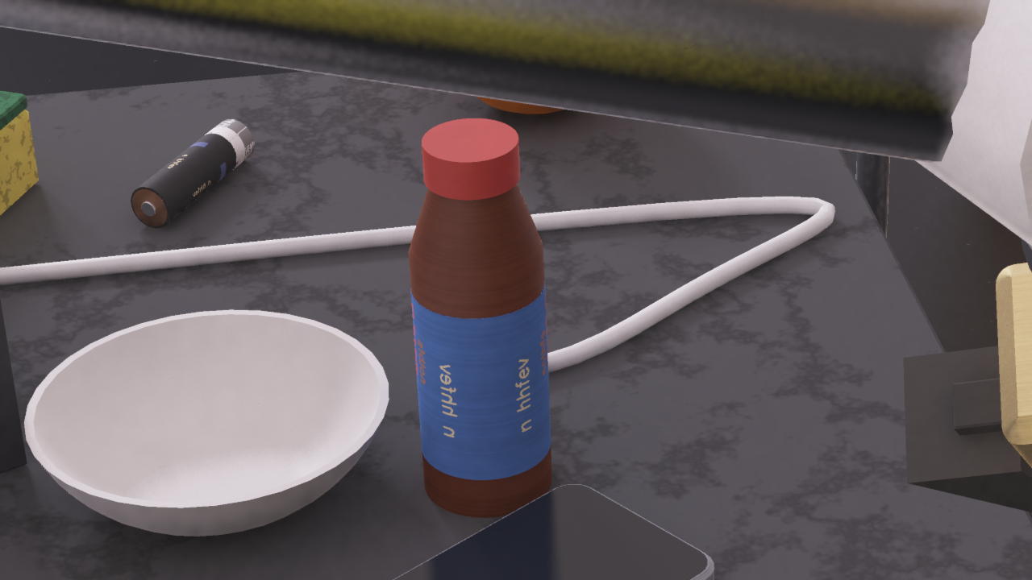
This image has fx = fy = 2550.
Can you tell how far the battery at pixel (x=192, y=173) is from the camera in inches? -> 40.1
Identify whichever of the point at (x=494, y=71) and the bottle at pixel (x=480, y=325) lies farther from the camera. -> bottle at pixel (x=480, y=325)
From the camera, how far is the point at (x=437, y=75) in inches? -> 15.8
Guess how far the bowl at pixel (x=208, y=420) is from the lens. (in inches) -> 34.7
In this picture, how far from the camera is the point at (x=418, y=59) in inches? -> 15.6
